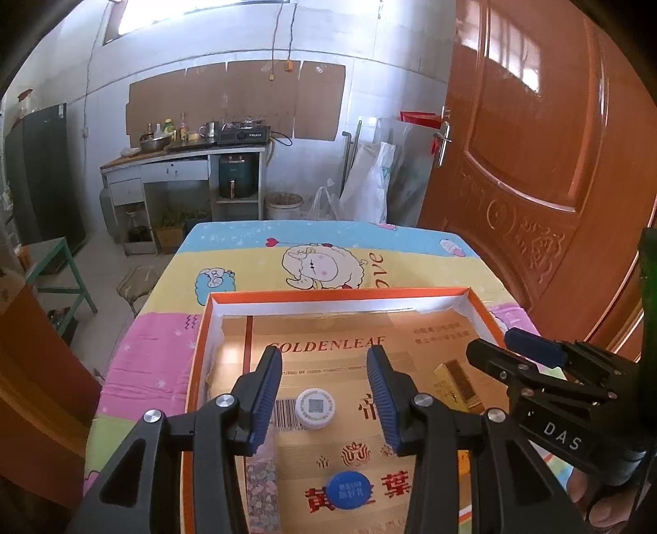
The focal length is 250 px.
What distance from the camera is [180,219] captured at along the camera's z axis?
1.57m

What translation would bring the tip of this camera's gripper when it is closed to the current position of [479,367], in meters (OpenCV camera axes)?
(0.100, 0.017, 0.005)

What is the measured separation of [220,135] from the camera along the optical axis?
3.960ft

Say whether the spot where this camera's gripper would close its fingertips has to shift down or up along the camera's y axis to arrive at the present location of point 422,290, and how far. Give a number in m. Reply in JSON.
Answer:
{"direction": "up", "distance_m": 0.031}

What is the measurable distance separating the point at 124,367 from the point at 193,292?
124 millimetres

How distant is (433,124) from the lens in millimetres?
1089

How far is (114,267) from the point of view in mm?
1398

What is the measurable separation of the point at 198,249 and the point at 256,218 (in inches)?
54.04

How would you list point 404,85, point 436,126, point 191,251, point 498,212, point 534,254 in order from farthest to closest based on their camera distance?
point 404,85, point 436,126, point 498,212, point 534,254, point 191,251

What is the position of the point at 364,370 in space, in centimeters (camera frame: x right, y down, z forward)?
(3.3, 7.3, 20.9)

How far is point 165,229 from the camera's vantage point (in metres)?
1.49

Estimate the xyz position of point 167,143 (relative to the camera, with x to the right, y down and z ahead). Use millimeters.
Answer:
(-1052, -948, 1228)

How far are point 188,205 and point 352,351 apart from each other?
6.098 feet

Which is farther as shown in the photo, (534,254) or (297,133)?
(297,133)

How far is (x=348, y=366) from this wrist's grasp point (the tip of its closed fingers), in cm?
9.1

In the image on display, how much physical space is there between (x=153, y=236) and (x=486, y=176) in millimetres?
1940

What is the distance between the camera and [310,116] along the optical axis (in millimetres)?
1579

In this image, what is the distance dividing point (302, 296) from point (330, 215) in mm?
1112

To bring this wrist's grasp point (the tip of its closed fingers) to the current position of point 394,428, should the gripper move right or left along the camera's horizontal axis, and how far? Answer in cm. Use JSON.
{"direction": "right", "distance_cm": 2.3}

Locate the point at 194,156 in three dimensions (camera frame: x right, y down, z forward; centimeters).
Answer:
(-79.9, -78.9, 122.2)

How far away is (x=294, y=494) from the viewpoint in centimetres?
12.7

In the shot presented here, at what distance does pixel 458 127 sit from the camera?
2.216ft

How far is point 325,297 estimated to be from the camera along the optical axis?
0.25 meters

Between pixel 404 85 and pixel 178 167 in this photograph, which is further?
pixel 404 85

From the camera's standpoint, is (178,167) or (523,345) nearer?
(523,345)

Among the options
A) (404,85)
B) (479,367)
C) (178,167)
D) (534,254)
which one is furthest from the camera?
(404,85)

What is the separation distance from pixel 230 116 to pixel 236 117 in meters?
0.05
